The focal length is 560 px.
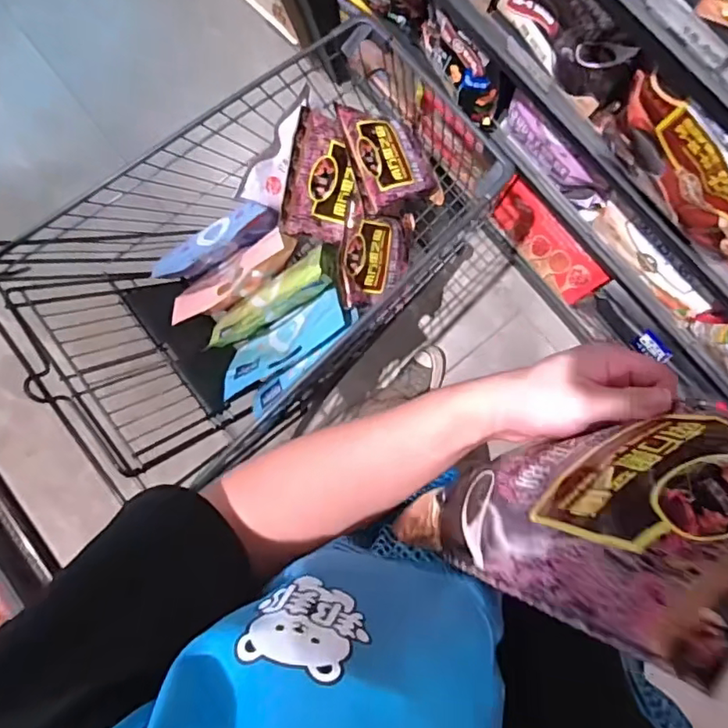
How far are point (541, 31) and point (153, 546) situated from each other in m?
0.772

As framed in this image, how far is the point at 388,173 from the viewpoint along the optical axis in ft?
3.050

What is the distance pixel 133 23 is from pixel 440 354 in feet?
4.705

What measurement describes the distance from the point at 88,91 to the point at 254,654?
1.858 metres

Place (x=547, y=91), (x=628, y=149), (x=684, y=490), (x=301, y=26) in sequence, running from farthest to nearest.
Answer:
(x=301, y=26)
(x=547, y=91)
(x=628, y=149)
(x=684, y=490)

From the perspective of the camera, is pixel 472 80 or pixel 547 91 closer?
pixel 547 91

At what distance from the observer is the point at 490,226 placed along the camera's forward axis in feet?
4.339

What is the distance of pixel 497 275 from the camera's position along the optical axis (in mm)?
1445

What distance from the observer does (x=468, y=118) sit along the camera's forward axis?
3.058 ft

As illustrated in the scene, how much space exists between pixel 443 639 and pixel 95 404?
0.652m

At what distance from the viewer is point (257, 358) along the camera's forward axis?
94.3 centimetres

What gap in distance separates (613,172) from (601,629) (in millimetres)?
688

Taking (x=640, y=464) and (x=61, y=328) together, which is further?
(x=61, y=328)

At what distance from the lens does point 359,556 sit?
0.354 metres

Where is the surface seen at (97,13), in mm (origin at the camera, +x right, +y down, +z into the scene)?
(-867, -1140, 1698)

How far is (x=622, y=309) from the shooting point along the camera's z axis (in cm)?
103.4

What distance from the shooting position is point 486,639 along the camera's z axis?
0.935 ft

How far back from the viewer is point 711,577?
23.8cm

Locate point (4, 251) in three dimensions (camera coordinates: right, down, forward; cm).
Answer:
(-51.7, -16.4, 78.5)

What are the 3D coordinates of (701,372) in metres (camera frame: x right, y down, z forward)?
(0.606, 0.013, 1.007)

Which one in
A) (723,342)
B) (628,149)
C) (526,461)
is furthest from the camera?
(723,342)

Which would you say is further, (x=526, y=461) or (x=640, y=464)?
(x=526, y=461)

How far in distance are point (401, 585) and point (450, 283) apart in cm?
120.6
